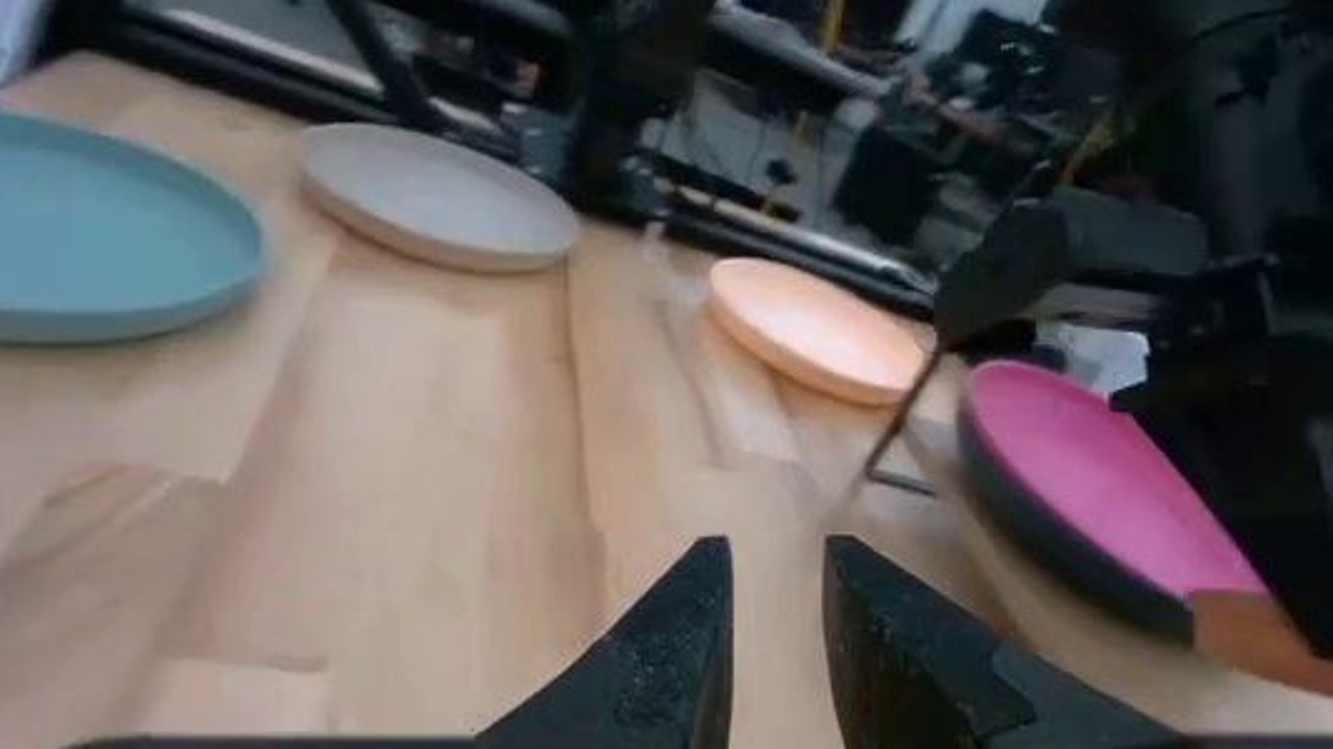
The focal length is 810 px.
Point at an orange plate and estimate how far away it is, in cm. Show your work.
Location: (832, 338)
Edges: (711, 281), (912, 381)
Size in the image = sqrt((912 - 711)^2 + (381 - 281)^2) = 225 px
Physical size ≈ 17.2 cm
Distance from the camera = focal length * physical size / size in the image = 810 * 17.2 / 225 = 61.9 cm
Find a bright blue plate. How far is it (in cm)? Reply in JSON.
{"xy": [91, 245], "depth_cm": 36.6}
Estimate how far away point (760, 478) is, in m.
0.44
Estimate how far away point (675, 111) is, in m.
0.64
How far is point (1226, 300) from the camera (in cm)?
19.9
